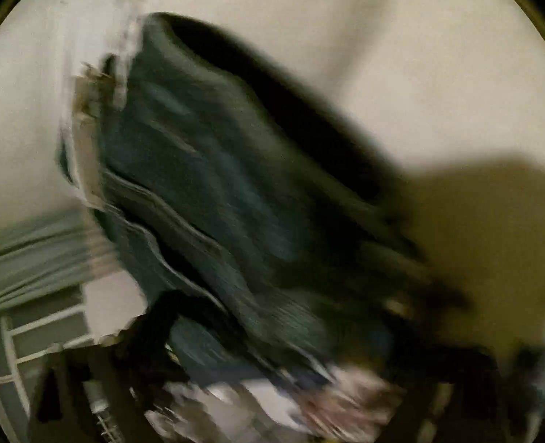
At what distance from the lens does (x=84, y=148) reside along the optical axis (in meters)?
0.338

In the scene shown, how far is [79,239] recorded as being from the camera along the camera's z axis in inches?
64.51

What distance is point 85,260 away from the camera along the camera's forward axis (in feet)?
4.999

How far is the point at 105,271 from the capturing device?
159.0 centimetres

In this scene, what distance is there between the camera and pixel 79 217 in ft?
5.793

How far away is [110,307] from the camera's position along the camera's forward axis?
1474mm

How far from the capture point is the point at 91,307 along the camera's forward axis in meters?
1.385

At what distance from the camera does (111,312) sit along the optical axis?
1444 mm

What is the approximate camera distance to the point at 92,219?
183.2cm
